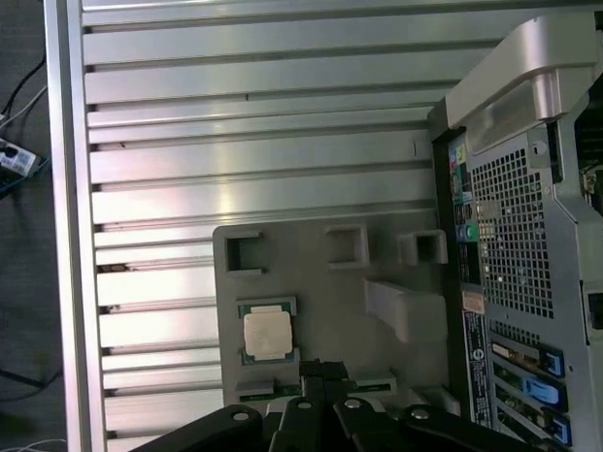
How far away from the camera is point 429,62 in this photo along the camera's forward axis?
1.265ft

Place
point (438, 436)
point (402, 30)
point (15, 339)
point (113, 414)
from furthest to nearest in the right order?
point (15, 339), point (402, 30), point (113, 414), point (438, 436)

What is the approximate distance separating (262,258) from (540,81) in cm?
25.4

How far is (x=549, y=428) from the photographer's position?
0.243 metres

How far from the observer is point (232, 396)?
1.165 ft

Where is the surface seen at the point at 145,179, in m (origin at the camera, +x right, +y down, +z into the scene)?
(-0.153, -0.045, 0.373)

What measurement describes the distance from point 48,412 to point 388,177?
4.276ft

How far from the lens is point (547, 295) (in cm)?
23.8

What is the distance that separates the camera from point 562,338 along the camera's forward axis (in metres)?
0.226

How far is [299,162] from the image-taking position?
0.378 meters

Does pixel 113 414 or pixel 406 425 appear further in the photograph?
pixel 113 414

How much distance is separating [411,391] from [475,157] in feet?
0.728

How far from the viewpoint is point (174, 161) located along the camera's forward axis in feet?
1.227

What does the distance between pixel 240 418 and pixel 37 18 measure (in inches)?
61.07

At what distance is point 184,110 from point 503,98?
11.04 inches

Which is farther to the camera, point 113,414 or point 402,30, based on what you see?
point 402,30

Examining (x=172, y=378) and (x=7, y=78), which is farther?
(x=7, y=78)

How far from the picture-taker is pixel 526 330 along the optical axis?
0.857ft

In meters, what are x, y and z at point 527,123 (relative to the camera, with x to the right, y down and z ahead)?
(0.144, -0.065, 0.245)

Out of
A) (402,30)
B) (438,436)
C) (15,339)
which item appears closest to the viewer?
(438,436)

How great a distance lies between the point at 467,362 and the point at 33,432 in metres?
1.346

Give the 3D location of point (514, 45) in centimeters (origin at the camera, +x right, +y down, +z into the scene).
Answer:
(12.7, -10.8, 22.9)

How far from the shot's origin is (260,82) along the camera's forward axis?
1.250ft
